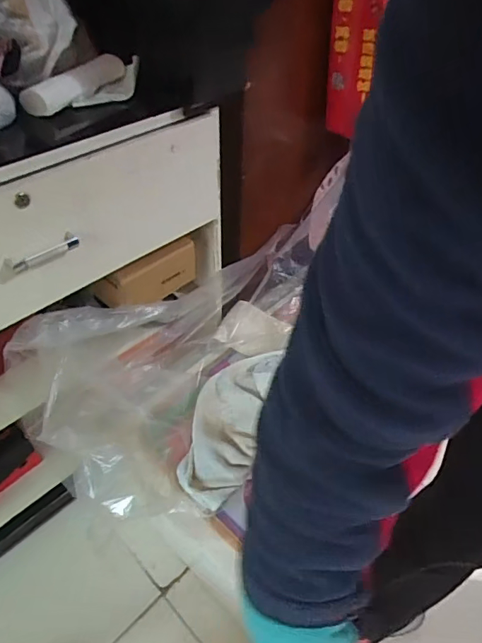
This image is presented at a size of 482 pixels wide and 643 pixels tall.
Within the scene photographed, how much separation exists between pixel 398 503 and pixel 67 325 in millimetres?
640

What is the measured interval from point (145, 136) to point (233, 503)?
623 millimetres

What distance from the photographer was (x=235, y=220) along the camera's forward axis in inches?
52.52

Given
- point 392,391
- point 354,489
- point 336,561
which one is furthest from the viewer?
point 336,561

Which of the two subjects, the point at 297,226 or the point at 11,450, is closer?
the point at 11,450

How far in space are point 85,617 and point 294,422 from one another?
892mm

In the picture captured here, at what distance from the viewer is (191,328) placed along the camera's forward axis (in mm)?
1032

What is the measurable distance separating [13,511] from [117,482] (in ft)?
0.933

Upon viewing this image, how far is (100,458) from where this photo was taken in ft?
2.662

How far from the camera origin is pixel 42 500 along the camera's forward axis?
973 millimetres

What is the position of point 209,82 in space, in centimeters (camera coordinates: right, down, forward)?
(-6.4, -49.0, 94.0)

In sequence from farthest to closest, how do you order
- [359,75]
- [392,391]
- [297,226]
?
1. [297,226]
2. [359,75]
3. [392,391]

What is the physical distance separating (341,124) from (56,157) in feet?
2.040

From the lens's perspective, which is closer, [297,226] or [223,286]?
[223,286]

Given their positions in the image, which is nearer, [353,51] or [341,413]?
[341,413]

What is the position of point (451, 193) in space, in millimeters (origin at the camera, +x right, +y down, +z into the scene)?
(65, -39, 141)

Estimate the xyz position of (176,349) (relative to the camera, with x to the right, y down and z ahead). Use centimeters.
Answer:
(-14.6, 6.3, 103.4)

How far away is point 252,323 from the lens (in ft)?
3.467

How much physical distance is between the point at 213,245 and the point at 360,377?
2.562ft

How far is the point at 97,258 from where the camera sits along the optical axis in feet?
2.436

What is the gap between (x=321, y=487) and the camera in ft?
0.931

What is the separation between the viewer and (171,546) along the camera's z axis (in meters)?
0.992

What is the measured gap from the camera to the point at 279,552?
0.325m
